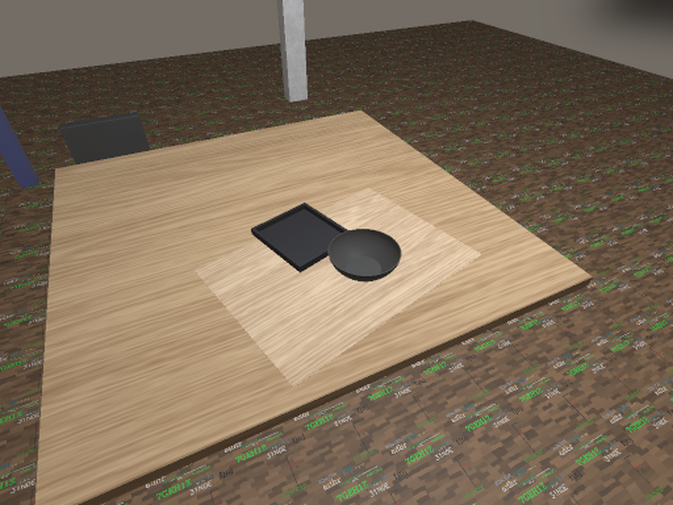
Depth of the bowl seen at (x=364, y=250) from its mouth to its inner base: 49 millimetres
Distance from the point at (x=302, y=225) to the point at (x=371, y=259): 206 millimetres
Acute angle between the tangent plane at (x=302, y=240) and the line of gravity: 90 degrees
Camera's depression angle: 40 degrees
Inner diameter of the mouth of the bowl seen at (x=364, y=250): 148 millimetres
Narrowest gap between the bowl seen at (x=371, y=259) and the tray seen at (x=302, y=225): 27 millimetres
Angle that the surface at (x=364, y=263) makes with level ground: 1 degree
